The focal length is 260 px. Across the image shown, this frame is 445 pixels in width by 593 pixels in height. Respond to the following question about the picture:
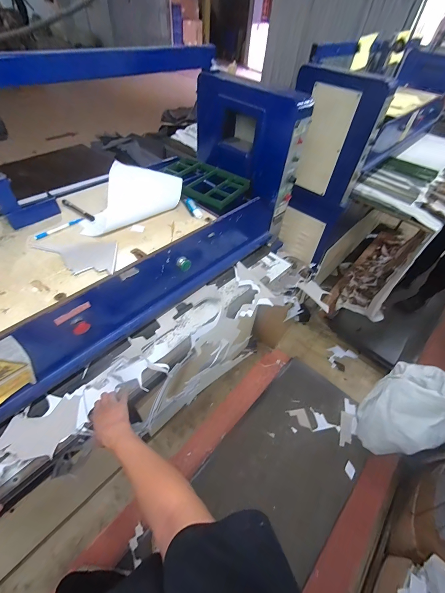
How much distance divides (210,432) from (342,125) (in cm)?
182.1

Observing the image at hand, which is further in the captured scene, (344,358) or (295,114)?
(344,358)

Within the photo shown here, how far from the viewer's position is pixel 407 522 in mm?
1210

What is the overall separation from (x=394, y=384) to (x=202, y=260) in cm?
121.4

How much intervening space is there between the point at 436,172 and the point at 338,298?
1092 millimetres

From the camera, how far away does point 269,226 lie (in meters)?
1.140

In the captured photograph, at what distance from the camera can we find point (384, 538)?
131.7 cm

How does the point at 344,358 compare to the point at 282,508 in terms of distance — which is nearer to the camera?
the point at 282,508

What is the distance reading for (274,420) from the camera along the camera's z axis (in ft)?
5.022

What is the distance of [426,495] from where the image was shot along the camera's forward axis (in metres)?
1.181

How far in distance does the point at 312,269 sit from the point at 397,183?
0.758 m

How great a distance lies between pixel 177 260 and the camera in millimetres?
788

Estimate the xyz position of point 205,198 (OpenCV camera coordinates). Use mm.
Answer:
(-58, -343, 921)

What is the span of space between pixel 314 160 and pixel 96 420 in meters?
1.645

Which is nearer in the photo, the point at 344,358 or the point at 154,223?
the point at 154,223

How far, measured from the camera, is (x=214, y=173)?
105.8 cm

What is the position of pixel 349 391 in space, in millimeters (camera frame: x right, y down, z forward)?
(922, 693, 1914)

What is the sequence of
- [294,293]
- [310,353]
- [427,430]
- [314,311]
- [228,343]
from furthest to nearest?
[314,311]
[310,353]
[294,293]
[427,430]
[228,343]

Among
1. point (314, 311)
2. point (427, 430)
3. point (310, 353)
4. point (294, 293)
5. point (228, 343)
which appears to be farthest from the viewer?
point (314, 311)

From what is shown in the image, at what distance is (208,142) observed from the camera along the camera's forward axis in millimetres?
1182

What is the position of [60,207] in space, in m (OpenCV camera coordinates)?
(-0.506, -0.279, 0.823)

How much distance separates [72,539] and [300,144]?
2.104 meters

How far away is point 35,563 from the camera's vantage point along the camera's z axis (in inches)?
51.79
